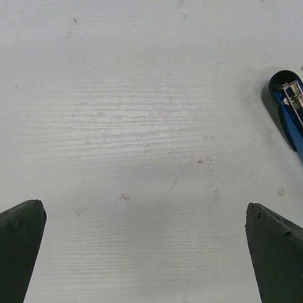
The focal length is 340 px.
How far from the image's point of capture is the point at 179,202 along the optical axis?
0.295 metres

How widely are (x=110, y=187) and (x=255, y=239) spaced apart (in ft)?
0.581

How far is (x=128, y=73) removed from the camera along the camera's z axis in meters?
0.295

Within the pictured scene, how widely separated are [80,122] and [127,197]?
75mm

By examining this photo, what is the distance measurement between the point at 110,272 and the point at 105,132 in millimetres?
120

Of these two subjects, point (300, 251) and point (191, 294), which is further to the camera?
point (191, 294)

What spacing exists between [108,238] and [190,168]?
92mm

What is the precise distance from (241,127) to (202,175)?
5.4cm

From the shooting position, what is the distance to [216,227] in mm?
296

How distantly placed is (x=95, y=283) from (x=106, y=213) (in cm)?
6.2

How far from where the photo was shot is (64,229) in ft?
0.956

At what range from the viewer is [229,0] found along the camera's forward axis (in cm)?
29.8

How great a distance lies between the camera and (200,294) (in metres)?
0.295

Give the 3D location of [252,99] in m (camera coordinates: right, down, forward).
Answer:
(0.088, -0.045, 0.298)

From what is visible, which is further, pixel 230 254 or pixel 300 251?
pixel 230 254

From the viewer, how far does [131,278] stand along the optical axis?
0.960ft

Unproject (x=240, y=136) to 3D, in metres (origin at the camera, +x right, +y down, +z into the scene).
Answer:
(0.077, -0.013, 0.297)

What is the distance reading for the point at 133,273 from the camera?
293 millimetres

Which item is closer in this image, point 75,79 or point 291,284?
point 291,284

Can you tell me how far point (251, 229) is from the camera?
0.140 meters

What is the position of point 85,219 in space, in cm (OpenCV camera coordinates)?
(-5.6, 5.9, 29.2)
